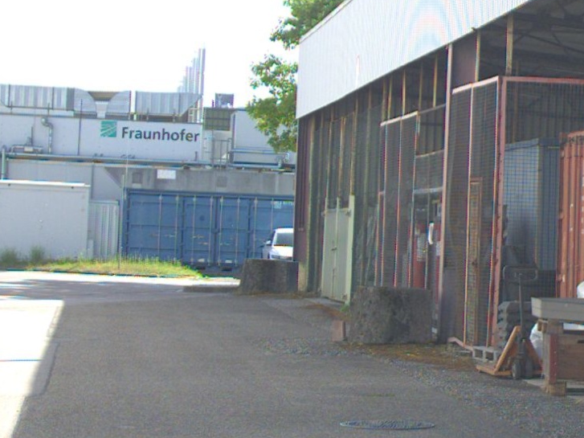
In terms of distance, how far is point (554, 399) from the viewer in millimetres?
24318

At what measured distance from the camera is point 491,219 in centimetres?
3532

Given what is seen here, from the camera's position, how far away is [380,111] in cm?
5152

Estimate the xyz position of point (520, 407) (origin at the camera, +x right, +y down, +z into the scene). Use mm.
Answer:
(1942, 1584, 23302)

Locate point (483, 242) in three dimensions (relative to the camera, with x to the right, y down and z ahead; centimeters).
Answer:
(245, 29, 3515)

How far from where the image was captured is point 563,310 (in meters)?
29.9

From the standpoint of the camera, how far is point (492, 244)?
33.4 meters

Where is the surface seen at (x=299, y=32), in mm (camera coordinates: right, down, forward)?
(192, -4864, 72482)

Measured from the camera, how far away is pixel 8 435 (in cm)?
1925

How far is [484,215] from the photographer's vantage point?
35.2m

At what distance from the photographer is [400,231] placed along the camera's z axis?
4674 cm

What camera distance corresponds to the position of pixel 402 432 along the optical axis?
795 inches
